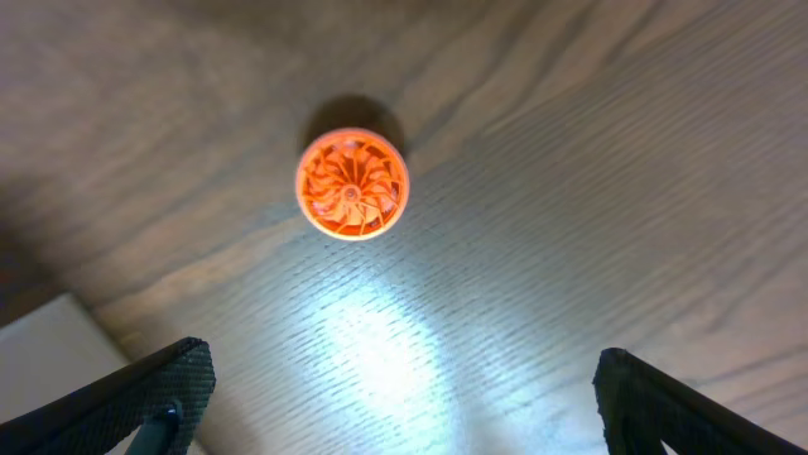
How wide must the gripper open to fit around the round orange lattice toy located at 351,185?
It's about 2.0 inches across.
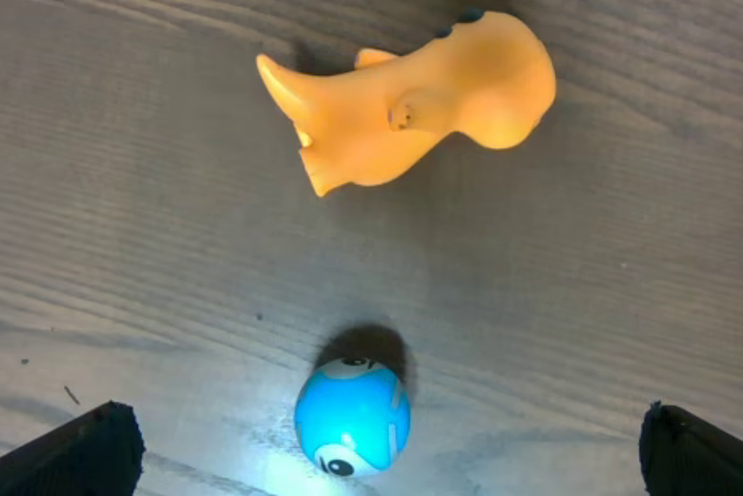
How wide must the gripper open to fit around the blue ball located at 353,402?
It's about 2.2 inches across.
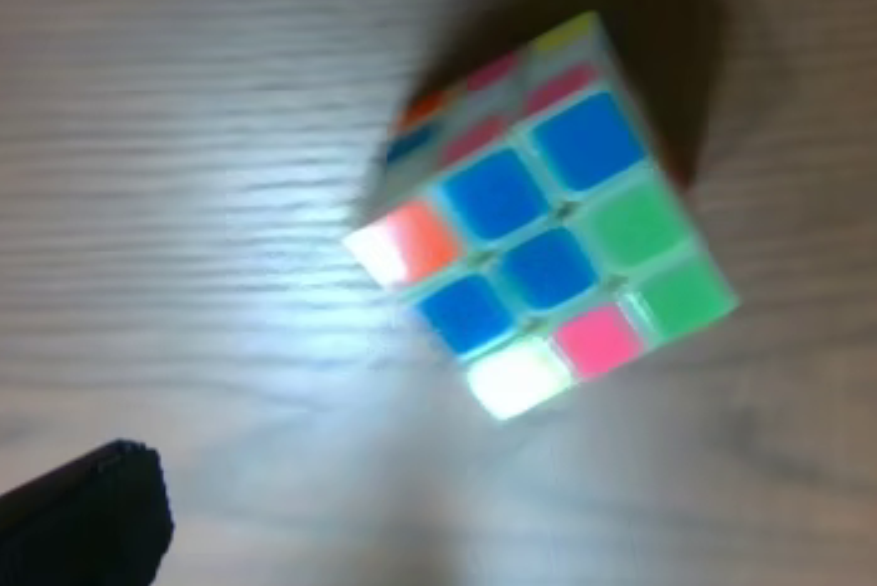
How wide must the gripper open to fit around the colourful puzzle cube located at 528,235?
It's about 2.2 inches across.
